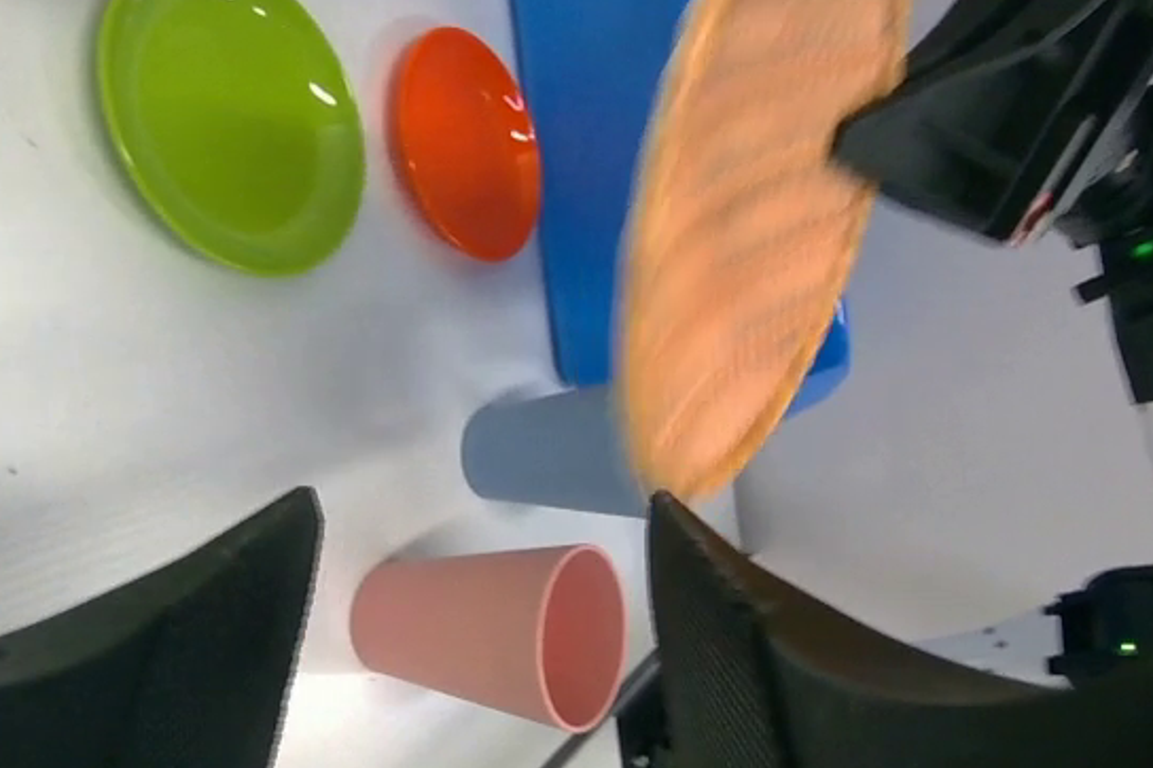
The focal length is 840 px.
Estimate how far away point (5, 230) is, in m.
0.31
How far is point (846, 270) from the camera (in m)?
0.30
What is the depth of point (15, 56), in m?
0.32
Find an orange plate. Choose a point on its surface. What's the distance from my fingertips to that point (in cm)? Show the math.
Where the fingertips would meet: pixel (476, 502), depth ~ 14.9 cm
Orange plate: pixel (465, 147), depth ~ 55.0 cm
Ahead = object depth - fingertip depth = 55.0 - 14.9 = 40.1 cm
Right of the fingertips ~ -2.4 cm
Down from the fingertips ~ -18.9 cm
Distance = sqrt(ahead**2 + right**2 + down**2) = sqrt(40.1**2 + (-2.4)**2 + (-18.9)**2) = 44.4 cm
